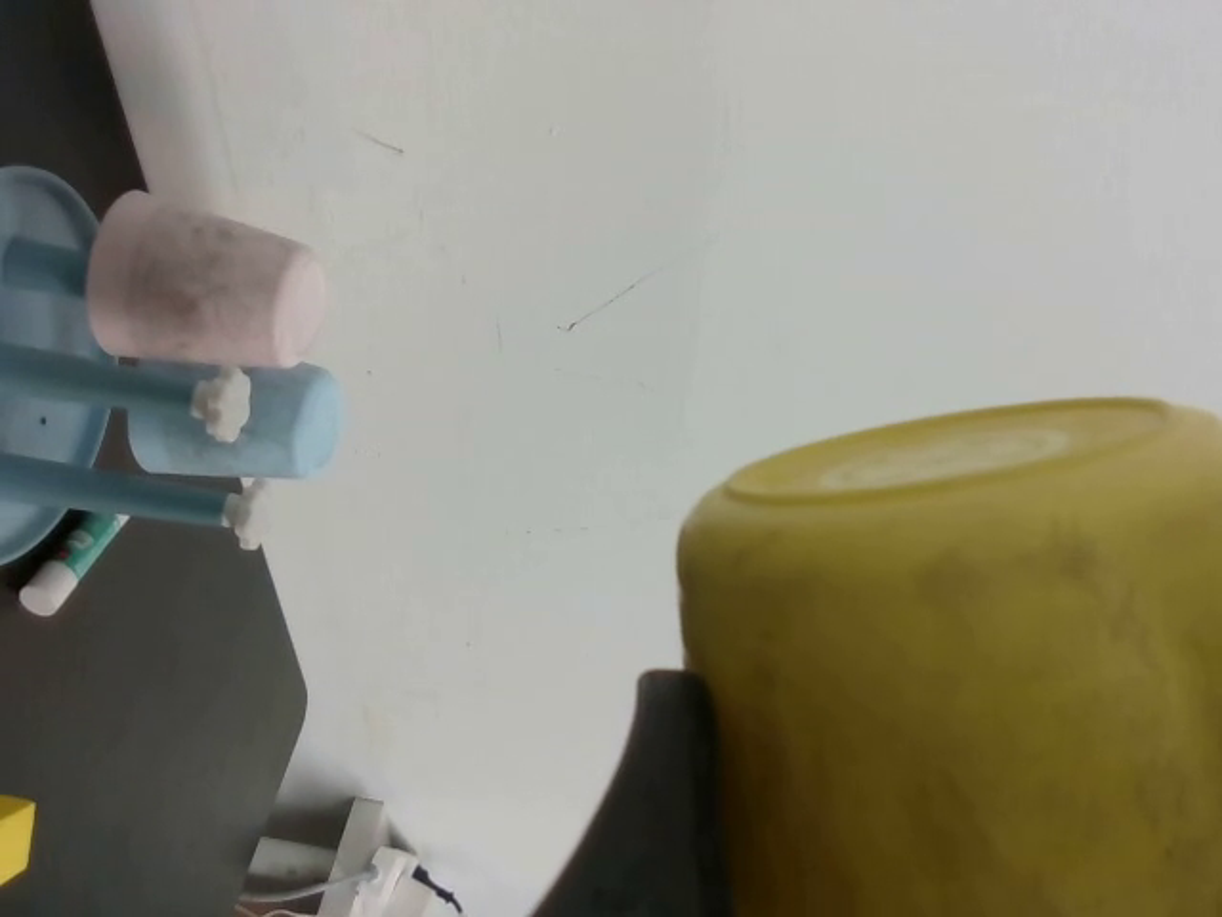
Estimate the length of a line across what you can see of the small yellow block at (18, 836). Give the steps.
Physical size ≈ 3.3 cm
Opposite edges: (18, 799), (18, 874)
Size in pixels = 874 - 799 = 75 px
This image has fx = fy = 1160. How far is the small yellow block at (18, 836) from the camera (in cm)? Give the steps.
Distance = focal length * physical size / size in pixels = 1160 * 3.3 / 75 = 51.0 cm
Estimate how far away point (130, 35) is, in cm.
61.3
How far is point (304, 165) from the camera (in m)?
0.649
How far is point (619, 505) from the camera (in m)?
0.781
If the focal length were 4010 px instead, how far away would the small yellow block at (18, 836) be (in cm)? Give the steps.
Distance = focal length * physical size / size in pixels = 4010 * 3.3 / 75 = 176.4 cm
